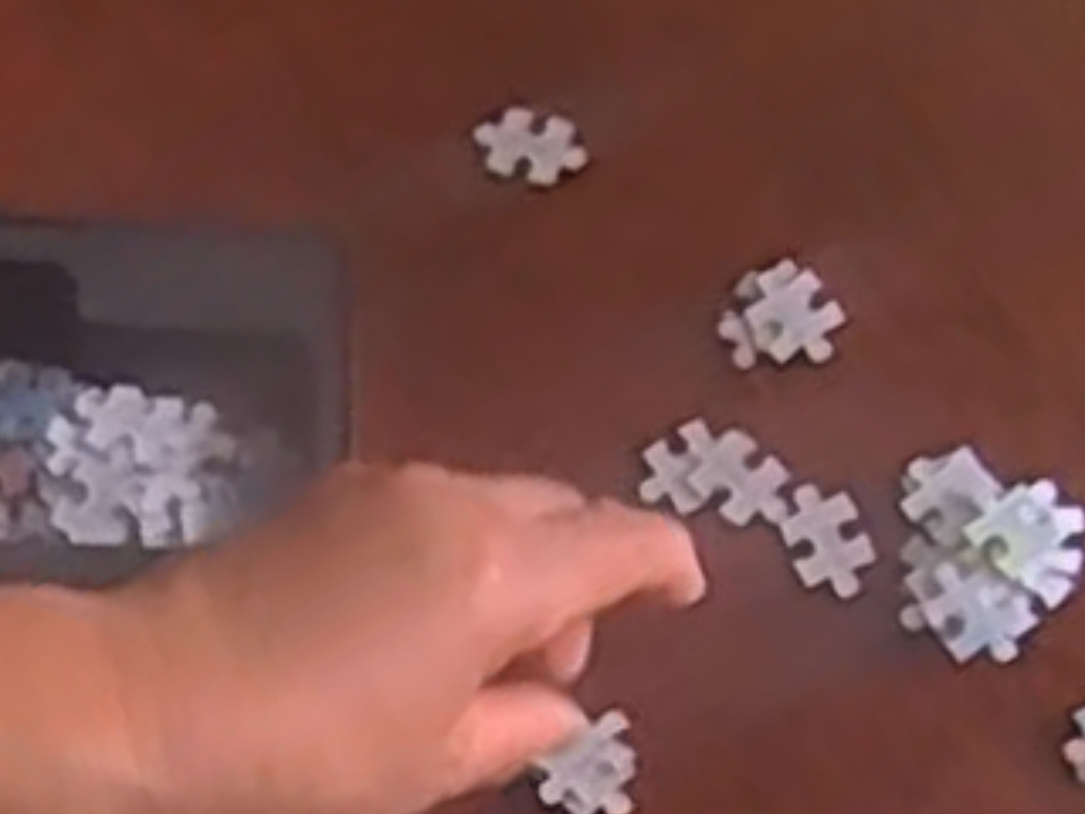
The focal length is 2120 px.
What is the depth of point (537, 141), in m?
0.58
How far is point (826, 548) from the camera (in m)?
0.53
